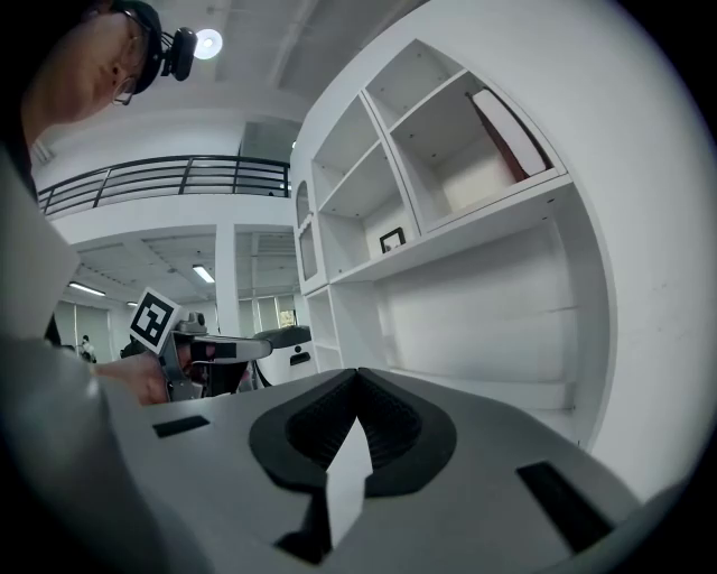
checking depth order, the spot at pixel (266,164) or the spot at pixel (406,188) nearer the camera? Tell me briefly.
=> The nearer one is the spot at pixel (406,188).
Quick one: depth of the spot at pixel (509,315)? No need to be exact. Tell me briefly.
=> It's about 40 cm away.
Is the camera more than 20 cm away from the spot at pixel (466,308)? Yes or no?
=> Yes.
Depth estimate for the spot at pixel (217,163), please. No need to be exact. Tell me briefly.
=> Close to 186 cm.
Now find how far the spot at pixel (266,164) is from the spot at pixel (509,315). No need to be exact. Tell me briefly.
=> Roughly 351 cm.
